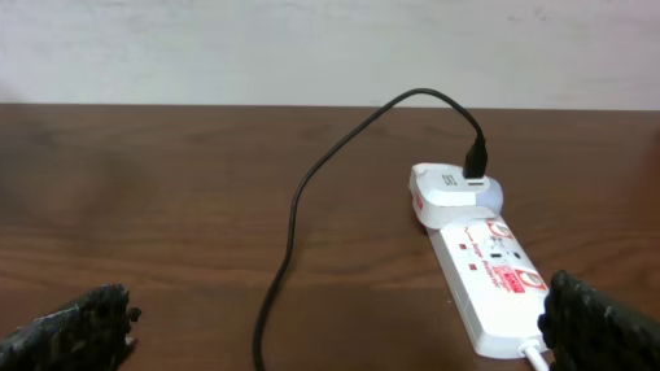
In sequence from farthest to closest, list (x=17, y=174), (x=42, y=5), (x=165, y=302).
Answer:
(x=42, y=5), (x=17, y=174), (x=165, y=302)

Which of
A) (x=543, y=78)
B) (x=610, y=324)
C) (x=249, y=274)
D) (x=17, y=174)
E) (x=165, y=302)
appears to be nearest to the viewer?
(x=610, y=324)

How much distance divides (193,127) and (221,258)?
0.256 m

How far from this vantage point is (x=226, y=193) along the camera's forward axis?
0.423 m

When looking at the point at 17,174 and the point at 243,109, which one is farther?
the point at 243,109

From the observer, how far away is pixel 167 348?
0.905 feet

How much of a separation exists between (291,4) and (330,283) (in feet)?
1.214

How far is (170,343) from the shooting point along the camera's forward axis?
28.0 centimetres

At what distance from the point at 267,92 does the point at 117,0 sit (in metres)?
0.221

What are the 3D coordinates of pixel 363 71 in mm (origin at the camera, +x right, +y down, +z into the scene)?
(47, -158, 581)

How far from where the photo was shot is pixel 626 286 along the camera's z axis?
33.2 centimetres

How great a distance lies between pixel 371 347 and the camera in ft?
0.923

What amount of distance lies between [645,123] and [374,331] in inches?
21.61

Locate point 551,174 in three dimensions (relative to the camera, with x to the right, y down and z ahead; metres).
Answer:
(0.247, -0.012, 0.471)

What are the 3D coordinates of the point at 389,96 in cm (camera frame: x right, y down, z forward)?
(8.5, -12.8, 60.2)

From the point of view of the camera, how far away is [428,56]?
1.876 ft

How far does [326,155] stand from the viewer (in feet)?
1.558

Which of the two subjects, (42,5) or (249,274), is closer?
(249,274)

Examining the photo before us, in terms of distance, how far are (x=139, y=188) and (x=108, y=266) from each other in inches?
4.40

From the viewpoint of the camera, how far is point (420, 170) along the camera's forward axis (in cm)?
40.0

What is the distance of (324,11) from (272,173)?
0.759 feet

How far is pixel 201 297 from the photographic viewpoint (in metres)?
0.312

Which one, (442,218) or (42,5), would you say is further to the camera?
(42,5)
